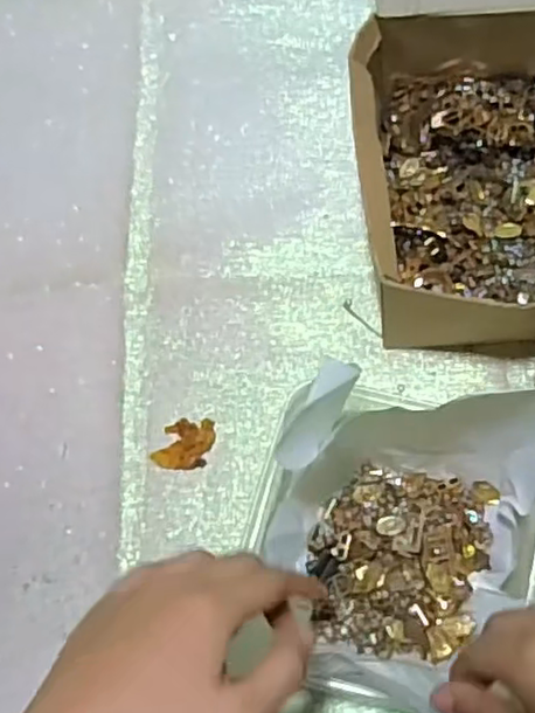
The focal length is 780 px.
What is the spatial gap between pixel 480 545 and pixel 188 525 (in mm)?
186

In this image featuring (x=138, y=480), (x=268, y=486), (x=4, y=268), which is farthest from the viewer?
(x=4, y=268)

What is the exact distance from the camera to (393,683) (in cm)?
39.7

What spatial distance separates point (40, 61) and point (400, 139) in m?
0.291

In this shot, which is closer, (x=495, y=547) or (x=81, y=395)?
(x=495, y=547)

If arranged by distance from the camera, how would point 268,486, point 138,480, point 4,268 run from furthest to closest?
point 4,268
point 138,480
point 268,486

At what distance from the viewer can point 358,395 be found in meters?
0.452

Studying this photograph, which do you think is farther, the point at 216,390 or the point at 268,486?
the point at 216,390

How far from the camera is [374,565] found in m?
0.462

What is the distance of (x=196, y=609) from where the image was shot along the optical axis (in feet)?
1.050

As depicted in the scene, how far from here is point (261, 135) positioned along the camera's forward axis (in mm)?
600

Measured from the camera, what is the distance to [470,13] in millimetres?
479

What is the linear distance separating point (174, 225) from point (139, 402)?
134 mm

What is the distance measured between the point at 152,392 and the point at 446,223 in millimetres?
229

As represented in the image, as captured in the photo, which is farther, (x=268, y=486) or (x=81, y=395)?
(x=81, y=395)

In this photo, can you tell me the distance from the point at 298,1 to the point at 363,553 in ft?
1.406

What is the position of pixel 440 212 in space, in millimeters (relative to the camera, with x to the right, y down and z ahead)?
(121, -100, 524)

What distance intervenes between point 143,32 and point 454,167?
276 millimetres

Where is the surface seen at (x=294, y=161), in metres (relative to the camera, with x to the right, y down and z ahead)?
(0.024, -0.146, 0.588)

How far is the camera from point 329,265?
552 mm

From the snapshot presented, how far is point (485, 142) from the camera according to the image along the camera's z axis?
0.524 meters

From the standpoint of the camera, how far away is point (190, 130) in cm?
60.9

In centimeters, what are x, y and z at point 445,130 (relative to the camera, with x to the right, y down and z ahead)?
(12.6, -15.9, 53.3)
